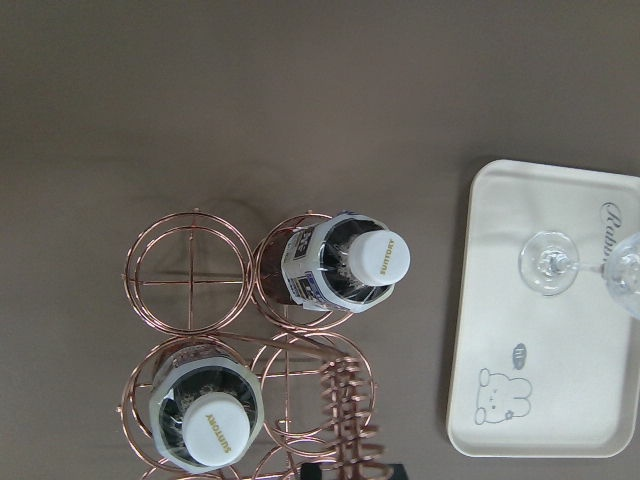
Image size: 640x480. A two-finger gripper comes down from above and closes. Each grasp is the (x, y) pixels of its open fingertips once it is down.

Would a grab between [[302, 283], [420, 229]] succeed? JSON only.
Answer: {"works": true}

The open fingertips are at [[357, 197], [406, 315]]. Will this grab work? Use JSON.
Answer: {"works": true}

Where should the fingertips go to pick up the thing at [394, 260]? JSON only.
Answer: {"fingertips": [[316, 311], [388, 195]]}

